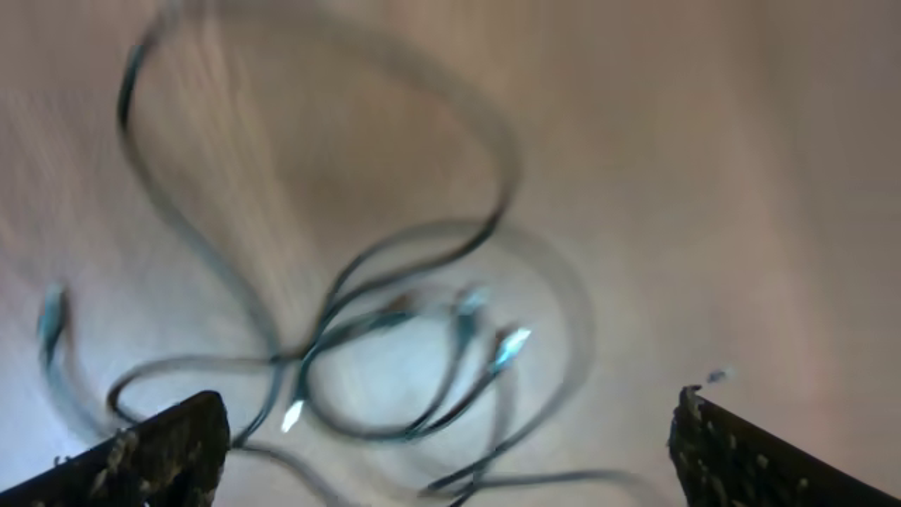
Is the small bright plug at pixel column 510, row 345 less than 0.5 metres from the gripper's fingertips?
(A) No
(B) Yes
B
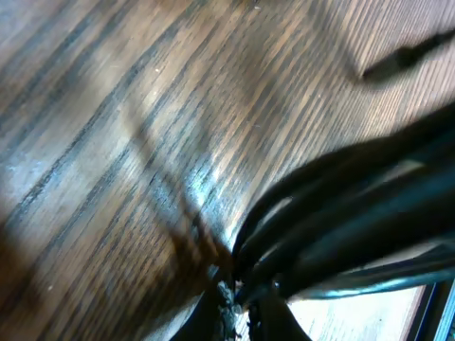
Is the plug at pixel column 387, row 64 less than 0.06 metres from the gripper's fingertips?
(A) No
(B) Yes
A
